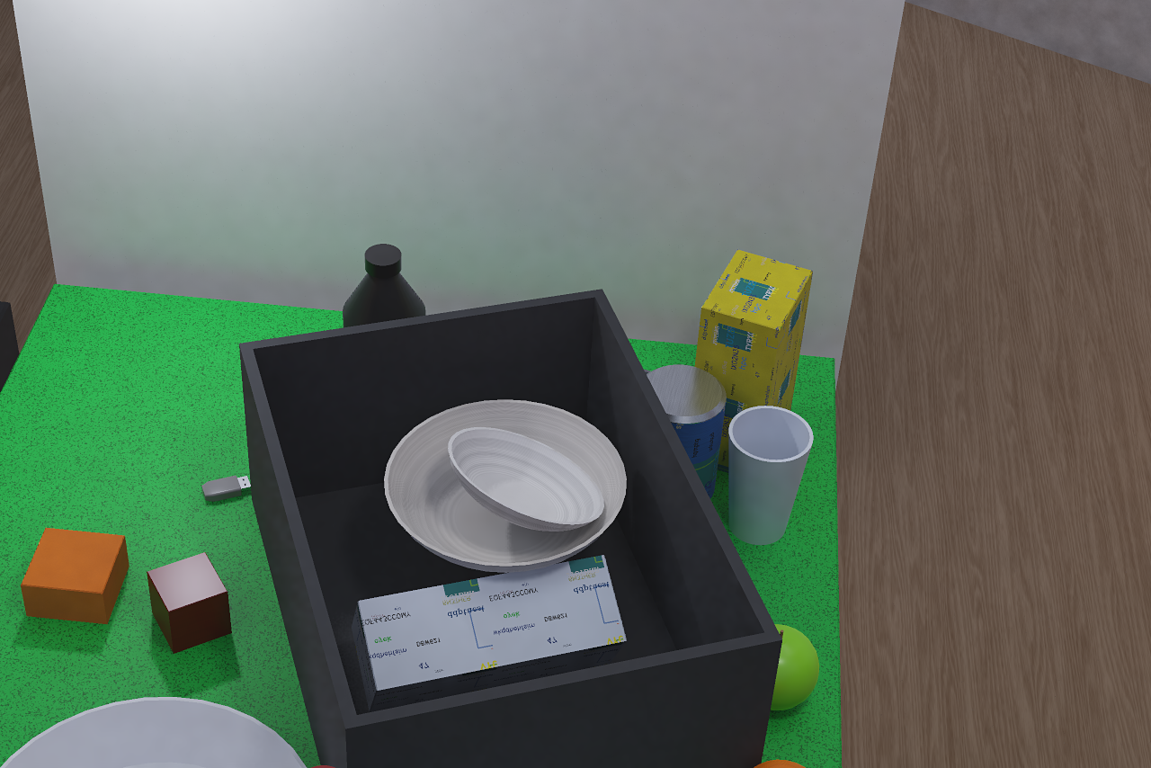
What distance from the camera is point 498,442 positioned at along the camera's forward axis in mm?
1540

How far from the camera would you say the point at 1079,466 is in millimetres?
3092

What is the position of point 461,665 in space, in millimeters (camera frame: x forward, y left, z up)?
(1416, 83, -206)

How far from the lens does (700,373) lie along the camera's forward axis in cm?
161.3

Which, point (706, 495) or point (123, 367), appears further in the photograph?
point (123, 367)

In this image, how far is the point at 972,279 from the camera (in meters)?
3.461

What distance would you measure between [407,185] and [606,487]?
1.335 ft

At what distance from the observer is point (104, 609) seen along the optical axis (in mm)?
1503

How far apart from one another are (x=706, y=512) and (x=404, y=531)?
315mm

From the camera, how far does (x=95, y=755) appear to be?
1.396 meters

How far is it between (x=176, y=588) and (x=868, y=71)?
71.9cm

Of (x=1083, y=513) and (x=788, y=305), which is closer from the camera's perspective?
(x=788, y=305)

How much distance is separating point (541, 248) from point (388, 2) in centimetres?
28.2

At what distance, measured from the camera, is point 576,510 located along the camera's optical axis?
1511mm

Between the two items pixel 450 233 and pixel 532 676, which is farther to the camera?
pixel 450 233

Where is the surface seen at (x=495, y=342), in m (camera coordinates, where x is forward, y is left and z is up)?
(1.586, 0.065, 0.034)

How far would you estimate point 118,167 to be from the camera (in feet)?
5.869
